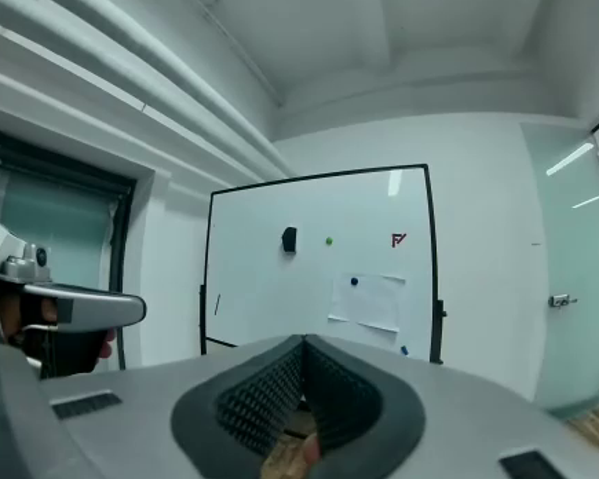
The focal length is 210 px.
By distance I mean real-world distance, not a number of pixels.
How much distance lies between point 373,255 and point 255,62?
2.205 metres

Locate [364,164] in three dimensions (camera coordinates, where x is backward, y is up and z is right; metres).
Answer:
(-1.607, 0.617, 0.534)

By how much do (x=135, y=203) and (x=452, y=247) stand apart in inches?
83.87

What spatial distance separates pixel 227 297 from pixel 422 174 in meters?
1.146

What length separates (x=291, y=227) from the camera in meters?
0.970

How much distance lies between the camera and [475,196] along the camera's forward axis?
4.033ft

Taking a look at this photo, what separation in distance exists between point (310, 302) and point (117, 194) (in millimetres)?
1393

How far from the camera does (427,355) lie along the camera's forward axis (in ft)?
2.335

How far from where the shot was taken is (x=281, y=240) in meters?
1.016

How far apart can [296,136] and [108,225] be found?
1.756 m

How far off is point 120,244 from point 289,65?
7.401 feet

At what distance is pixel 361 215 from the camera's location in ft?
2.909

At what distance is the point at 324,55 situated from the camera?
66.06 inches

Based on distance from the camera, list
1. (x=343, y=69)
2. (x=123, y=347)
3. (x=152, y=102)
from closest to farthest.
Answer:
(x=152, y=102) < (x=123, y=347) < (x=343, y=69)

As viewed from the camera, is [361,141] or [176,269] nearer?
[176,269]

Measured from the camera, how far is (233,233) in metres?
1.134

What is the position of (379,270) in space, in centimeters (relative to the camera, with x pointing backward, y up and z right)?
(-83.2, -13.1, 33.2)

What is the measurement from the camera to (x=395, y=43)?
1.494 metres

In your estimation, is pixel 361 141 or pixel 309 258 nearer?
pixel 309 258

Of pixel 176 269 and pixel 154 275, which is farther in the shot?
pixel 176 269

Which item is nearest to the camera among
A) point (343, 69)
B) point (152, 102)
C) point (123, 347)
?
point (152, 102)

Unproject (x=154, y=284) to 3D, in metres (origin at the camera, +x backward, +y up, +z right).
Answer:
(-1.059, -0.265, -0.834)

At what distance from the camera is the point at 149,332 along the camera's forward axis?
3.290 ft
